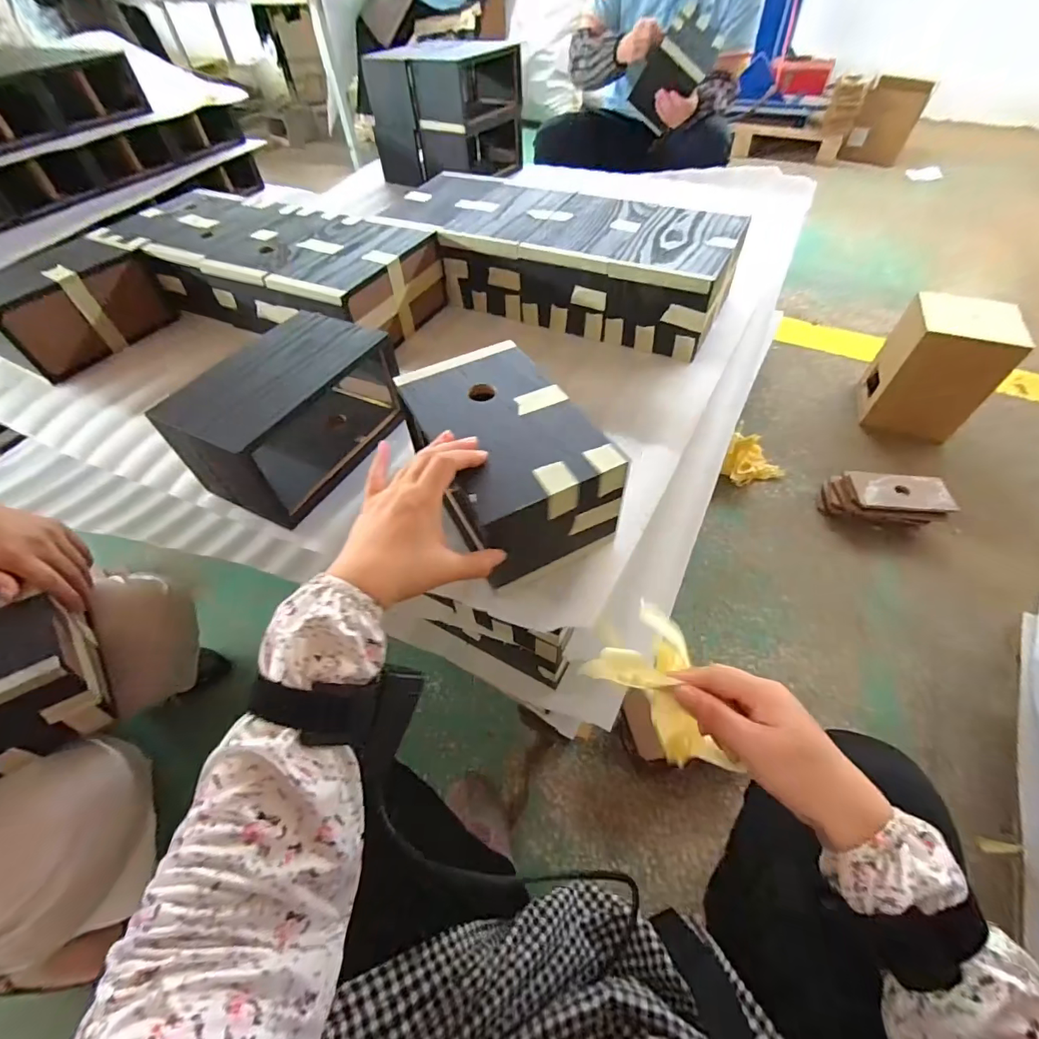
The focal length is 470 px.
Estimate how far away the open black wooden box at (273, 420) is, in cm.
52.8
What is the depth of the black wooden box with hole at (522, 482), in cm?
45.7
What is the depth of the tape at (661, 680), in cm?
37.9
